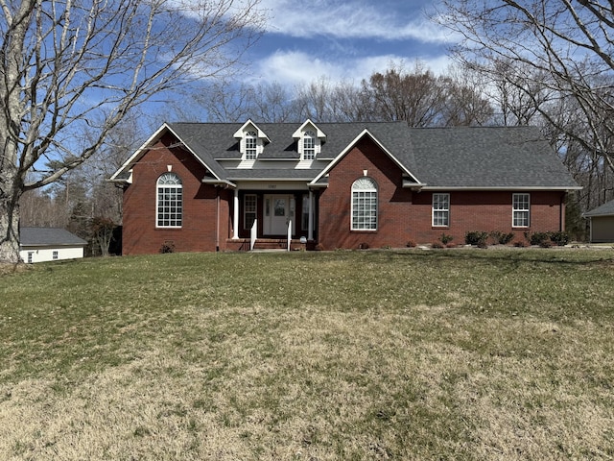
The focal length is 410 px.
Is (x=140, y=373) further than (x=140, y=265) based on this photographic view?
No

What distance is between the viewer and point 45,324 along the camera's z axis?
666cm

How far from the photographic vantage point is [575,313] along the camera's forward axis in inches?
272

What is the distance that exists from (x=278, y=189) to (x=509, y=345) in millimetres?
17680

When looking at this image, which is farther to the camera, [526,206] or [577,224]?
[577,224]

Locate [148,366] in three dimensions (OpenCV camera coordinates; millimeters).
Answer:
(-1918, 1640, 4914)

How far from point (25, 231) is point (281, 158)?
29763 mm

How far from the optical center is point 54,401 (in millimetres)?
4090

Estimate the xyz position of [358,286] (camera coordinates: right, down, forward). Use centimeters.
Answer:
(121, 132, 955)

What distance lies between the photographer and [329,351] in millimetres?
5297

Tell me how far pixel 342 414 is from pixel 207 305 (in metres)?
4.70

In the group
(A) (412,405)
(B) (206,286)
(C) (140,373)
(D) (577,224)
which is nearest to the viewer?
(A) (412,405)

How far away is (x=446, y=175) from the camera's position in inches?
830

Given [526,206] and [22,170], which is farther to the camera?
[526,206]

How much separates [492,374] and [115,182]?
20.1 meters

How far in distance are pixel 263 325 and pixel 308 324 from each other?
2.39 feet

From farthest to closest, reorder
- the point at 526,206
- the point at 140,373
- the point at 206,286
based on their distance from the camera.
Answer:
1. the point at 526,206
2. the point at 206,286
3. the point at 140,373

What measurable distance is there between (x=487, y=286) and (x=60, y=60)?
39.6 ft

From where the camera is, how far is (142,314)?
7227mm

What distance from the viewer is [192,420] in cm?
369

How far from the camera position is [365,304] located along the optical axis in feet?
25.7

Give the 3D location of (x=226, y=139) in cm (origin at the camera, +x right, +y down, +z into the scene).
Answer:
(-479, -542, 2433)

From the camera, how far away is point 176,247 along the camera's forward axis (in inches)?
800
